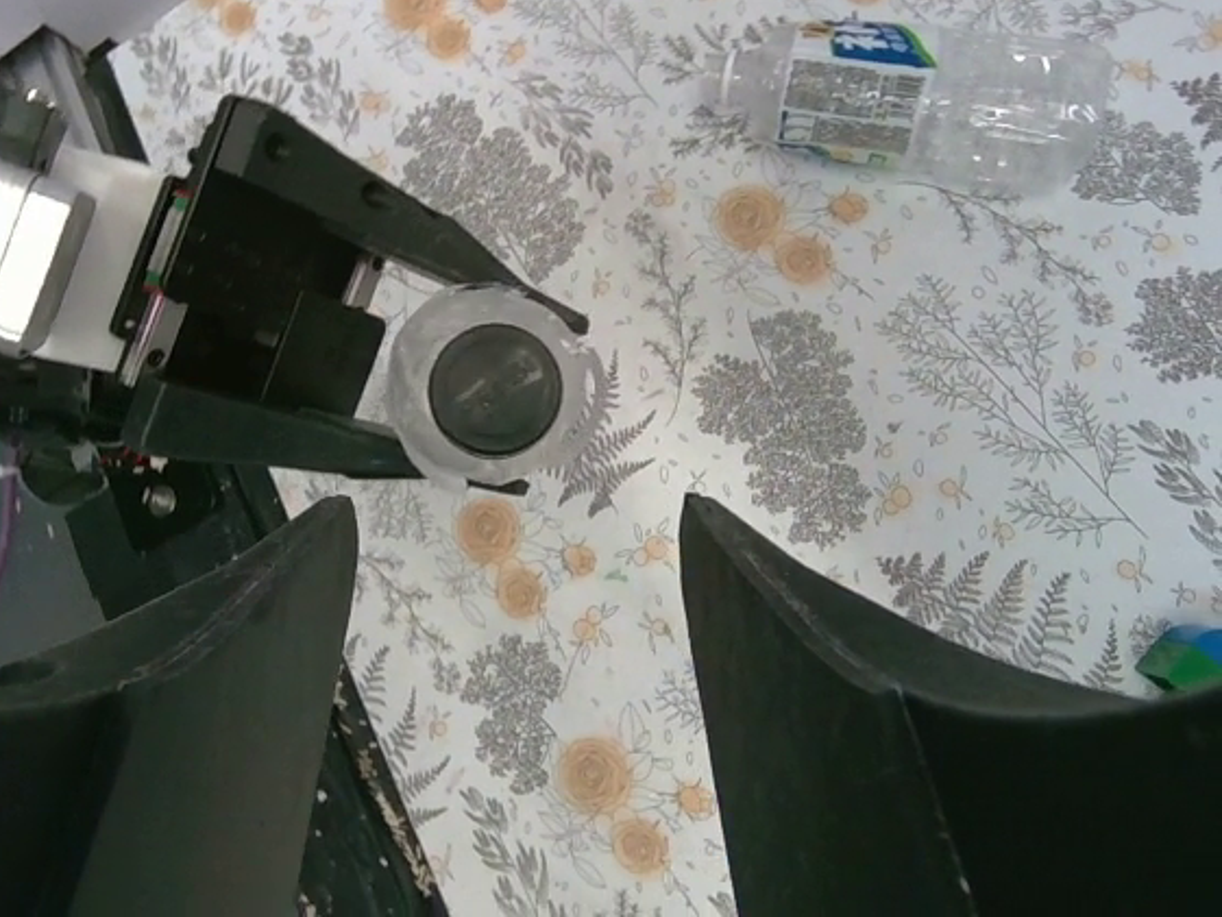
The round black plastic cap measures 0.03 m across.
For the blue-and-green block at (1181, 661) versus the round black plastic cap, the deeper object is the blue-and-green block.
